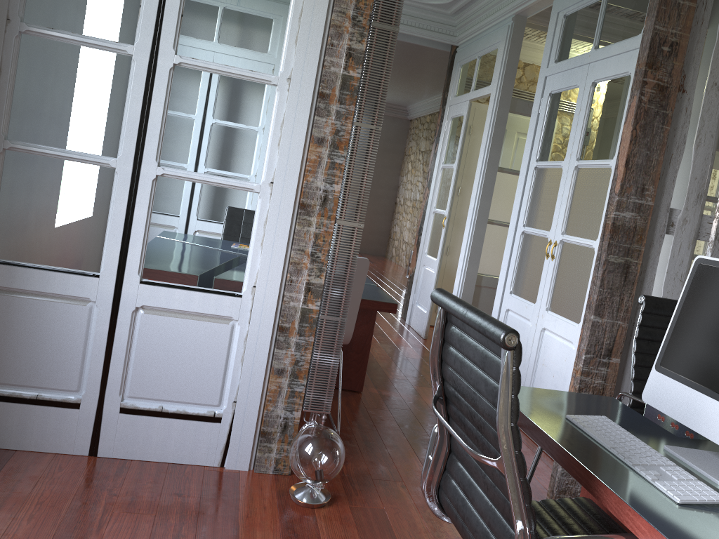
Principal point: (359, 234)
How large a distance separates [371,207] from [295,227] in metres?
9.97

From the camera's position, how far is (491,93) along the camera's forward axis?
4.97 meters

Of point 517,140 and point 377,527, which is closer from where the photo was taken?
point 377,527

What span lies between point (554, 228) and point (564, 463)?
245 cm

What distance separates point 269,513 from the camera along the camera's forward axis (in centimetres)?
229

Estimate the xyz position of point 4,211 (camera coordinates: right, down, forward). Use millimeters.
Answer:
(-1333, -87, 2334)

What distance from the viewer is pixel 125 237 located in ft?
7.90

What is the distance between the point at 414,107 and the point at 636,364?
982 cm

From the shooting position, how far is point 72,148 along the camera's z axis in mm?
2354

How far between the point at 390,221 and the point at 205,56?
10233 mm

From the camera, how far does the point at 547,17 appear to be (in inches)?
195

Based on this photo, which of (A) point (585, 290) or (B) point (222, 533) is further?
(A) point (585, 290)

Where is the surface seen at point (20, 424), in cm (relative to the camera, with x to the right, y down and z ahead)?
(-131, 73, 241)

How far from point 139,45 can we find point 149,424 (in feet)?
4.88

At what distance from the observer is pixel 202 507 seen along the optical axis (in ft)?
7.39

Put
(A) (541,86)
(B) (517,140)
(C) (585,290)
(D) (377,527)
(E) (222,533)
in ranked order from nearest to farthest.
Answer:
(E) (222,533)
(D) (377,527)
(C) (585,290)
(A) (541,86)
(B) (517,140)

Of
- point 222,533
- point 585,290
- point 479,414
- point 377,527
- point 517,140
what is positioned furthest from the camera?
point 517,140

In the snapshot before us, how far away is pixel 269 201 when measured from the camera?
2.50 meters

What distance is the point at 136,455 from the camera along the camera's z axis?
2.50 metres

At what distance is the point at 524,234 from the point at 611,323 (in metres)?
1.43

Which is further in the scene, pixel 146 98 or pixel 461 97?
pixel 461 97

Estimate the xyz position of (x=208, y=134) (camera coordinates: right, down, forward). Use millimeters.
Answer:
(-594, -394, 2441)

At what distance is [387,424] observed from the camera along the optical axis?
3394 mm
